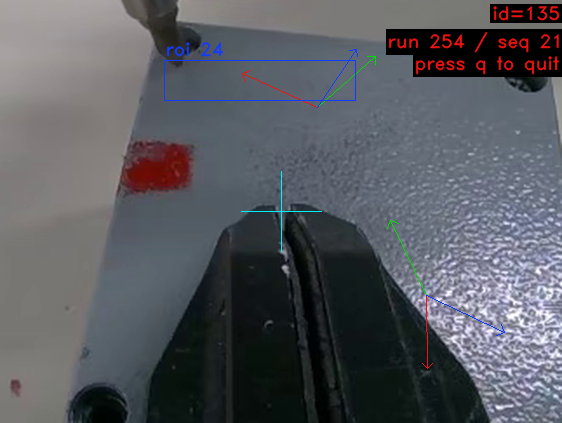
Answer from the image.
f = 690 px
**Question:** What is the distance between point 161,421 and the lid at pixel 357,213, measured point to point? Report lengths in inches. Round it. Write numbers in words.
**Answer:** two inches

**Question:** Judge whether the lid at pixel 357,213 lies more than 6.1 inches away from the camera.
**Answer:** no

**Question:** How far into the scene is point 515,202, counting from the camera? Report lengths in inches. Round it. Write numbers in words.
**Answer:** four inches

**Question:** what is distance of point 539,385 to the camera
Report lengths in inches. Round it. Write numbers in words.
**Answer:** four inches

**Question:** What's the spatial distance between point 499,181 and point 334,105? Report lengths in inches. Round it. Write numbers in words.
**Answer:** one inch

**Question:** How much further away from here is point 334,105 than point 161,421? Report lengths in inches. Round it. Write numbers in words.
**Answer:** two inches

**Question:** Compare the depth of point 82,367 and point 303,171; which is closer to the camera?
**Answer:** point 82,367

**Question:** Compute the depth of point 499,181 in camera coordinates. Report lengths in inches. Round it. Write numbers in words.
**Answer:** four inches

